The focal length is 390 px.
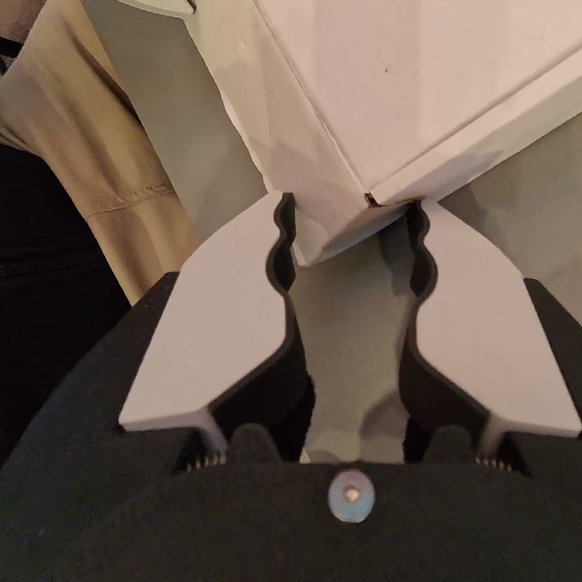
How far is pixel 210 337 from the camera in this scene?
8.1 cm

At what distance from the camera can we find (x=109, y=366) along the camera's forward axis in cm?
7.8

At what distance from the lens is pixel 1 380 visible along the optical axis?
203 mm

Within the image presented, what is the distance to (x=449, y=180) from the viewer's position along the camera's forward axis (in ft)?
0.353

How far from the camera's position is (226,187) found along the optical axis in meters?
0.202

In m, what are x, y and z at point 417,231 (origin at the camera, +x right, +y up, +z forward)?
(0.037, 0.018, 0.107)

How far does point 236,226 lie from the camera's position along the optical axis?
109 millimetres

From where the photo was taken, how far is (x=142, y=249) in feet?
0.872

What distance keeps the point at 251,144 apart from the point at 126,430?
116 mm

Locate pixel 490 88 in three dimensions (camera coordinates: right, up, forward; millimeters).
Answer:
(46, 47, 78)

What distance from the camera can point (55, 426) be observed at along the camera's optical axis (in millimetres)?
70

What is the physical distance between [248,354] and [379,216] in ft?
0.212

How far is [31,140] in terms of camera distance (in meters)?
0.292

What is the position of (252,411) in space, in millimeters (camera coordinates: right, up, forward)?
(-6, -20, 73)

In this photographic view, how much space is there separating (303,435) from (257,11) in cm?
17.8
